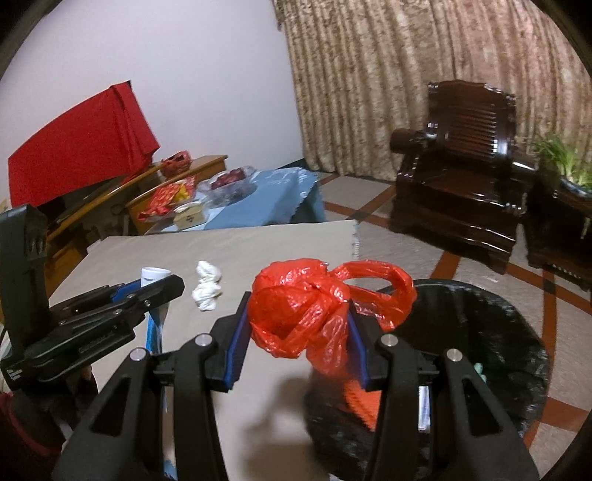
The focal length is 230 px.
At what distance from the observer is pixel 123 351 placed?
0.333 meters

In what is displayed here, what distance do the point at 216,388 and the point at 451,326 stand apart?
38.8cm

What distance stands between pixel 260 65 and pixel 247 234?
7.174 ft

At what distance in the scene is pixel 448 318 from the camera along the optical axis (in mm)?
306

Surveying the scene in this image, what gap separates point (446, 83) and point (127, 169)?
88.86 inches

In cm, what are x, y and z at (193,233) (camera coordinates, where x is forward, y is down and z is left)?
(71.1, -3.1, 34.8)

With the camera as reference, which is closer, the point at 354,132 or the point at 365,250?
the point at 365,250

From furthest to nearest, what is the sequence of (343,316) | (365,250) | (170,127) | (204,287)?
(170,127), (365,250), (204,287), (343,316)

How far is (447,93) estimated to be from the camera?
3.530 feet

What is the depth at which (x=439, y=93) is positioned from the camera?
1115mm

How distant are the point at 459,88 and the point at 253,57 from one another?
1.926 m

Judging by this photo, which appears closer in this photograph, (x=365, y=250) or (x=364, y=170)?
(x=365, y=250)

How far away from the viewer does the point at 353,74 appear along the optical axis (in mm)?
1651

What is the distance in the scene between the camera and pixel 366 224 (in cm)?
148.6

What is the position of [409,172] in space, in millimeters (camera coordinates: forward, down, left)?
(1125, -398, -635)

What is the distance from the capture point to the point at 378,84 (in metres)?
1.572

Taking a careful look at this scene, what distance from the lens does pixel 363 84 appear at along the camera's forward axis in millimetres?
1662
